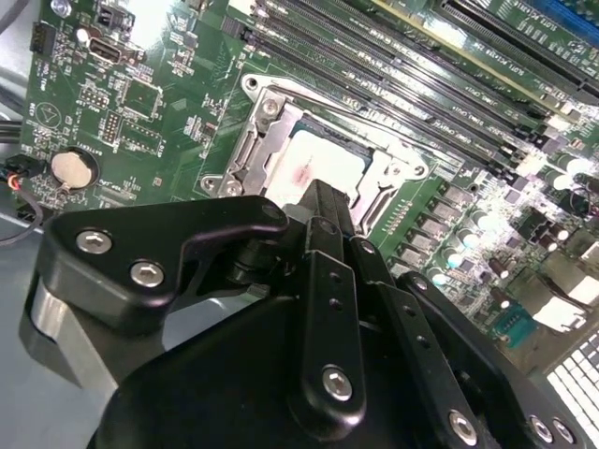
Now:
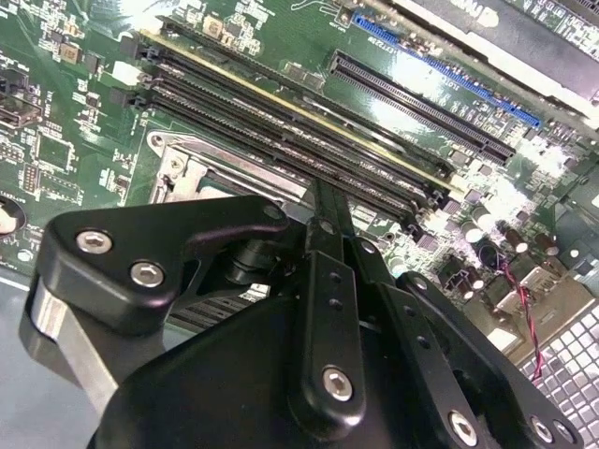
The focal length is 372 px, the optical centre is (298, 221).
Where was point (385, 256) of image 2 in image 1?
[466, 210]
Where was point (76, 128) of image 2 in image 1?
[168, 71]
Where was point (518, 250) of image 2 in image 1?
out of view
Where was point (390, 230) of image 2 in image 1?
[475, 181]
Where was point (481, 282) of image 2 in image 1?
[566, 233]
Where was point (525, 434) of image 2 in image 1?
on the gripper
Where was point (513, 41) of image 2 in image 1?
out of view
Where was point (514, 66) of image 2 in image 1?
out of view
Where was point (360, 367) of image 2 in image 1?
on the gripper
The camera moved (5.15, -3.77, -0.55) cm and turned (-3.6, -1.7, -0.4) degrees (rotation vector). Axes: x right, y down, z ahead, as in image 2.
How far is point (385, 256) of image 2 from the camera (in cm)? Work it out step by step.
In image 1: (466, 210)
Lens distortion: small
Without the rotation = (466, 210) rotated by (3.6, 1.7, 0.4) degrees = (480, 187)
Parallax in x = 480 - 385 = 95 px
Pixels from centre = 480 - 298 = 182 px
Depth = (focal length * move right - pixels from centre * move ahead) / parallax = (372 * 5.15 - 182 * (-0.55)) / 95 = (1915.8 - (-100.1)) / 95 = 2015.9 / 95 = 21.2 cm
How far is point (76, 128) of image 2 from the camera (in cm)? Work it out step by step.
In image 1: (168, 71)
Lens distortion: small
Without the rotation = (168, 71) rotated by (3.6, 1.7, 0.4) degrees = (178, 44)
Parallax in x = 178 - 76 = 102 px
Pixels from centre = 178 - 298 = -120 px
Depth = (focal length * move right - pixels from centre * move ahead) / parallax = (372 * 5.15 - (-120) * (-0.55)) / 102 = (1915.8 - 66) / 102 = 1849.8 / 102 = 18.1 cm
